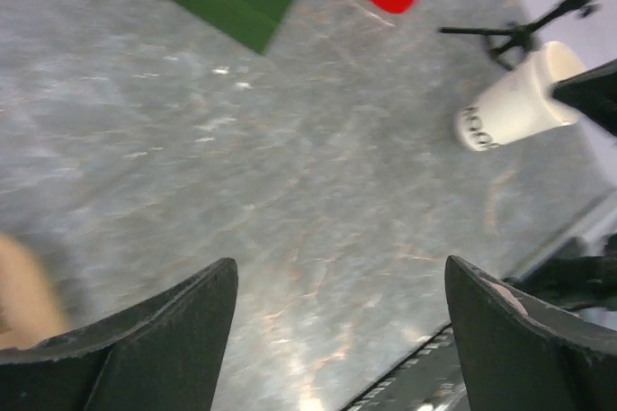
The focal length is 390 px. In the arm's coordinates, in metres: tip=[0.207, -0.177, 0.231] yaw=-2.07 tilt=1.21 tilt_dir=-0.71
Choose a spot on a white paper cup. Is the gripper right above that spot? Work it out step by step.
White paper cup: at (514, 111)
Going straight down, the gripper lands at: (218, 299)
Gap right in the image: about 0.281 m
Gap up in the image: about 0.202 m
Image right, in the arm's axes = (cos(yaw), sin(yaw)) = (cos(-2.07), sin(-2.07)) = (-0.479, -0.878)
Image up, in the arm's axes = (-sin(yaw), cos(yaw)) = (0.878, -0.479)
Move = gap right * image right + gap up * image up = 0.281 * (-0.479, -0.878) + 0.202 * (0.878, -0.479) = (0.043, -0.343) m
New position = tip + move = (0.207, -0.177) + (0.043, -0.343) = (0.250, -0.520) m
Distance to move = sqrt(0.043^2 + (-0.343)^2) = 0.346 m
Lined up (within 0.02 m)? 0.346 >= 0.02, so no
